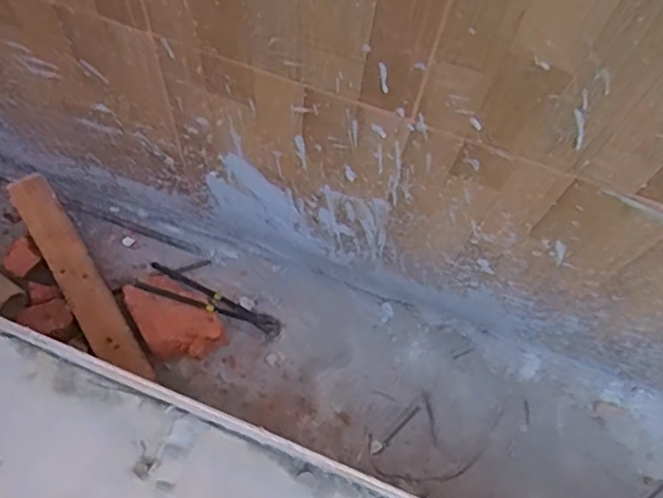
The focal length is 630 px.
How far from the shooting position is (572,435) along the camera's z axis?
0.92m

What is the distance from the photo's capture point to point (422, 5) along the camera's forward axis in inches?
17.49

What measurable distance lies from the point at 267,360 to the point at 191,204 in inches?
10.10

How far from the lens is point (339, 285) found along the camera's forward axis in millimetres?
973

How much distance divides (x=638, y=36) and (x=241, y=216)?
565mm

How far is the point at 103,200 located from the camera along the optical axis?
3.289 feet

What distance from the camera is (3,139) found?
0.91 meters

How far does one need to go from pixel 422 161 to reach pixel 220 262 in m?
0.49

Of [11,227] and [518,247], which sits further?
[11,227]

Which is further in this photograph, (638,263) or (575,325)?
(575,325)

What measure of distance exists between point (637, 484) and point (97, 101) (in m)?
0.88

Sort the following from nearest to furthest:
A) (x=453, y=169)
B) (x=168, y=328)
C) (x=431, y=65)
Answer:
(x=431, y=65), (x=453, y=169), (x=168, y=328)

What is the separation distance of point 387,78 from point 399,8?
74 mm

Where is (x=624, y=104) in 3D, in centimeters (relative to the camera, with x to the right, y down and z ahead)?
(21.1, -10.4, 45.7)

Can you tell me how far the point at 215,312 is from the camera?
3.017 feet

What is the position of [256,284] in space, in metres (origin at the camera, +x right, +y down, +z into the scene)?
(-0.117, 0.056, 0.985)

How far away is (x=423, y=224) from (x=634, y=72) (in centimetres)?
31.0

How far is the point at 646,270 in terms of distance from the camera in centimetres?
63.1

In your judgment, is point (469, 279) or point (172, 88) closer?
point (172, 88)

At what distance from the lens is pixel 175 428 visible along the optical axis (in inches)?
30.97

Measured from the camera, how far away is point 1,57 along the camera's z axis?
69.5 centimetres

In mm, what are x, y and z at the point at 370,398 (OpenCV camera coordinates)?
(57, 221, 933)

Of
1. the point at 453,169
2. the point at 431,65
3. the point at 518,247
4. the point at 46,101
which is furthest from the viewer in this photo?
the point at 46,101
